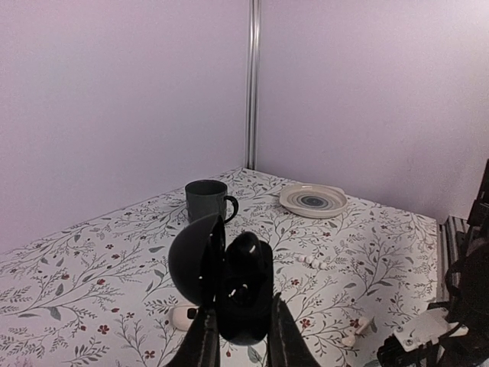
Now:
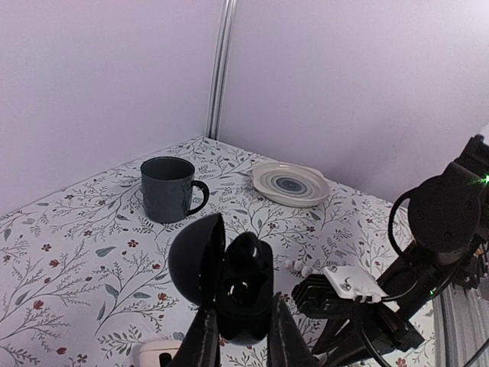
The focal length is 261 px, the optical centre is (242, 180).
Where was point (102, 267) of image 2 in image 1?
[153, 259]
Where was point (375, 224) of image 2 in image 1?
[389, 229]
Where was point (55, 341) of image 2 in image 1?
[111, 304]
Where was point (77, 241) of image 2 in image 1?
[134, 243]
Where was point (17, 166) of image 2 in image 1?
[86, 188]
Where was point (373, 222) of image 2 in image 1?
[387, 228]
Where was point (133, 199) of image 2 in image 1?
[180, 215]
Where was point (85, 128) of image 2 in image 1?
[140, 161]
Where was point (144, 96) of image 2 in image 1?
[188, 134]
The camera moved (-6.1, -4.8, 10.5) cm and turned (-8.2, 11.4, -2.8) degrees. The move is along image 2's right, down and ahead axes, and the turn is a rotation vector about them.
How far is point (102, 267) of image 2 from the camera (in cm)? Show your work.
In image 1: (153, 259)
Lens distortion: too large to triangulate
Depth by eye ≈ 31.1 cm
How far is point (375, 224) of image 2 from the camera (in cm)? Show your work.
In image 1: (389, 229)
Lens distortion: too large to triangulate
Depth by eye ≈ 51.6 cm
